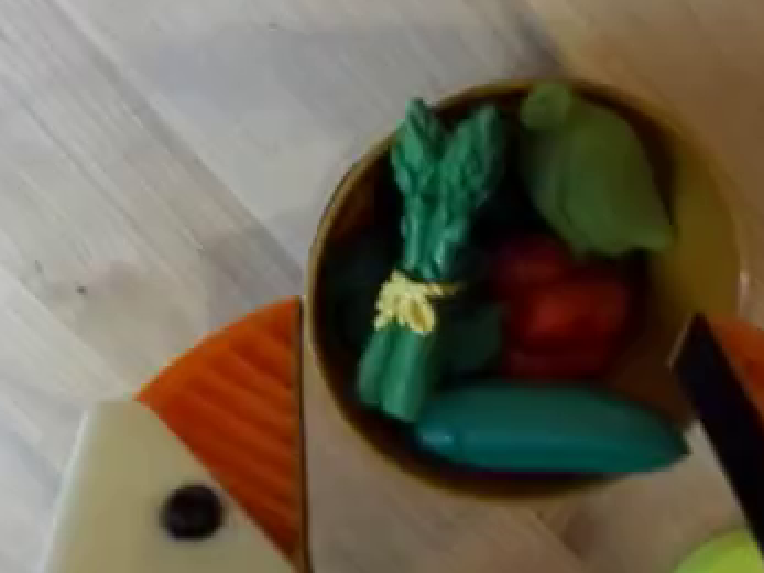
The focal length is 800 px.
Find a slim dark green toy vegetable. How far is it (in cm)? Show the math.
Position in the image: (443, 161)
Endpoints: (371, 403), (457, 125)
Apparent span = sqrt((457 - 371)^2 + (403 - 125)^2) = 291 px
Physical span: about 9.8 cm
Depth = focal length * physical span / apparent span = 800 * 9.8 / 291 = 26.9 cm
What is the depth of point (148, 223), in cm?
35.8
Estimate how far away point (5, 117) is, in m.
0.350
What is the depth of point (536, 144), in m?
0.283
